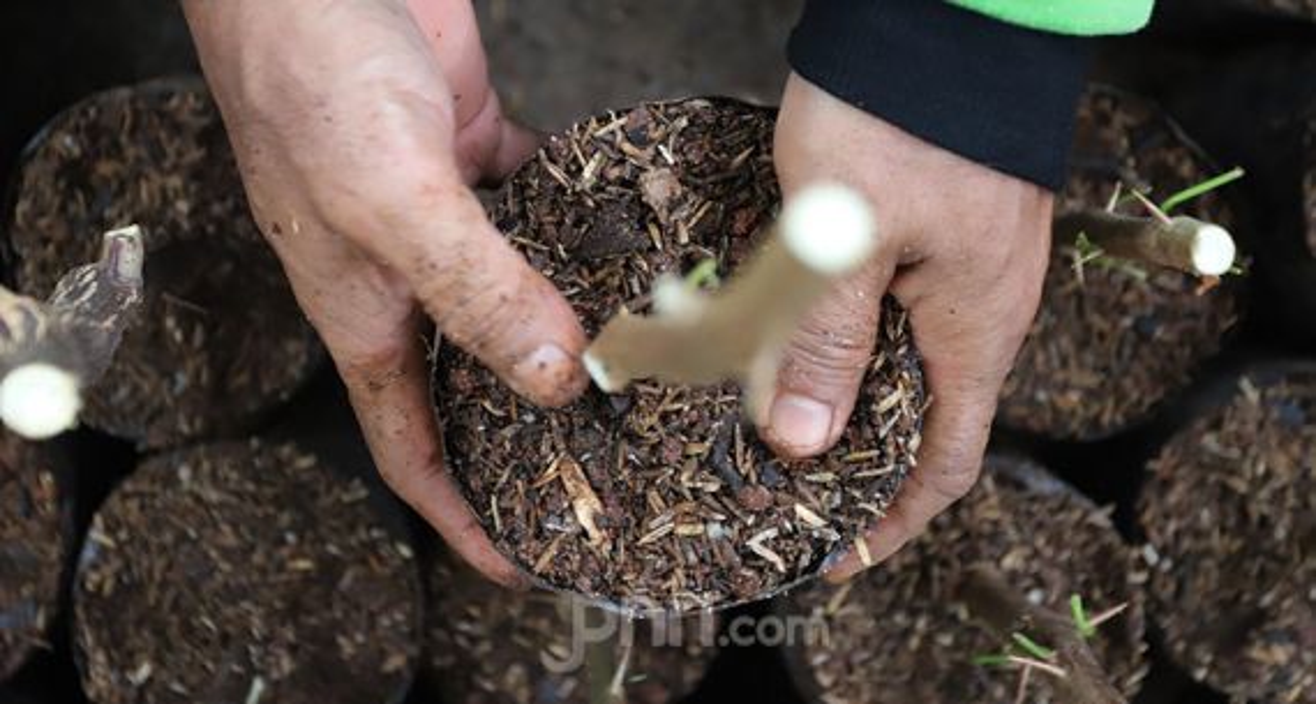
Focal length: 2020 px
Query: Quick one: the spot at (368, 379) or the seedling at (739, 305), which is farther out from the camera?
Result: the spot at (368, 379)
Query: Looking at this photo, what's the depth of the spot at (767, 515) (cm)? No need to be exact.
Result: about 57 cm
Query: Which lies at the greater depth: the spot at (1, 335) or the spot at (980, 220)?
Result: the spot at (980, 220)
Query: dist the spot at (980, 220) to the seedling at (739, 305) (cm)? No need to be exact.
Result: about 15 cm
